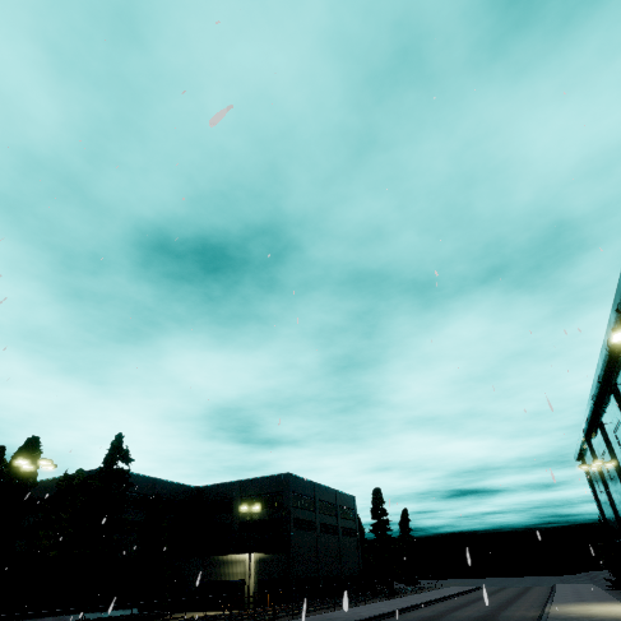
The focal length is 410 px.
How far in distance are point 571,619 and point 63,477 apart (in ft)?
149

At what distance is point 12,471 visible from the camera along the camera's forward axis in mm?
35018

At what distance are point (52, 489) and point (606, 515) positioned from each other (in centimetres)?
6977

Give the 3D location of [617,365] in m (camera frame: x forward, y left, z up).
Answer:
(24.97, -18.76, -3.58)

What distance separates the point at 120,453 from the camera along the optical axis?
34370 mm

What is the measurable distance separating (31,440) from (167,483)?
21271 mm

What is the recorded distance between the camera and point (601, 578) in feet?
223

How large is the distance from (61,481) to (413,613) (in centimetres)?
3695

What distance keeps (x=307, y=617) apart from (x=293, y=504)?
2366 cm

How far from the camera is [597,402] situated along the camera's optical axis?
1211 inches

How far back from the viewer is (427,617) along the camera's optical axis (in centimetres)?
2880

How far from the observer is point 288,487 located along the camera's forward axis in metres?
52.4

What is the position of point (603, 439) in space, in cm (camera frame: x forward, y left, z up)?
(3715, -2714, -1224)

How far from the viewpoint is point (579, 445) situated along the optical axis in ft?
157

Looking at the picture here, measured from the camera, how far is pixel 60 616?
16807mm

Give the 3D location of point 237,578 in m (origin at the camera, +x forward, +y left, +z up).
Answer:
(41.44, 7.95, -29.31)

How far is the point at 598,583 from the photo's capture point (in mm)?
63841
